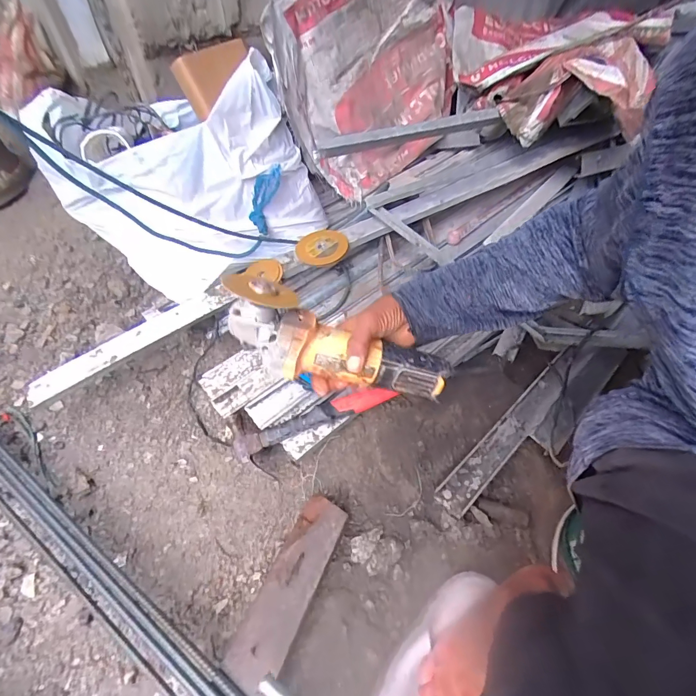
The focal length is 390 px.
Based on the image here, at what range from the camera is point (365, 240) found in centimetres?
80.3

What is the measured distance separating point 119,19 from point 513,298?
745 millimetres

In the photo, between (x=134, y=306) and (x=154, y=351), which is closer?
(x=154, y=351)

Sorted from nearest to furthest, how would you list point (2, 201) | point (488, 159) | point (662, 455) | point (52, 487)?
1. point (662, 455)
2. point (52, 487)
3. point (488, 159)
4. point (2, 201)

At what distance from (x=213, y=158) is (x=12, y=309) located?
0.574 m

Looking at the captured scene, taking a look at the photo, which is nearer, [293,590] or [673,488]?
[673,488]

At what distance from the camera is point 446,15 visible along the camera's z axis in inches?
35.94

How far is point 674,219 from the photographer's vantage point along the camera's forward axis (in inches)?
9.39

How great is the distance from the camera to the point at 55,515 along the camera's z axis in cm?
59.6

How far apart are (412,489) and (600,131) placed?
902 mm

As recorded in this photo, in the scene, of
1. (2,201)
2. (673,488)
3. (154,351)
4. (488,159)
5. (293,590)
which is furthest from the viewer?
(2,201)

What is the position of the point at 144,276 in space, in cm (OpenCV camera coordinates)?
(-40.2, -14.1, 76.7)

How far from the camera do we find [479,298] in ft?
1.488

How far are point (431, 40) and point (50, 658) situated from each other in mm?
1341

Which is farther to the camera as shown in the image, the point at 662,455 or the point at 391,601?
the point at 391,601

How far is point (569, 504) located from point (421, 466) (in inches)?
9.78

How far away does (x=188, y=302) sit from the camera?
76.4 cm

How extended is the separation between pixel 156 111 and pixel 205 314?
37.5 cm

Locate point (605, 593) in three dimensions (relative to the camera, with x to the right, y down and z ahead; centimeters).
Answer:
(12.9, 12.3, 19.5)

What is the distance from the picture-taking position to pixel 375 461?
69.5 centimetres

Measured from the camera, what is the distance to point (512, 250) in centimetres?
43.6

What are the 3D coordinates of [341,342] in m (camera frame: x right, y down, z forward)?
(-0.007, -0.007, 0.435)

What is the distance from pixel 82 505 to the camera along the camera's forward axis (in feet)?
2.159
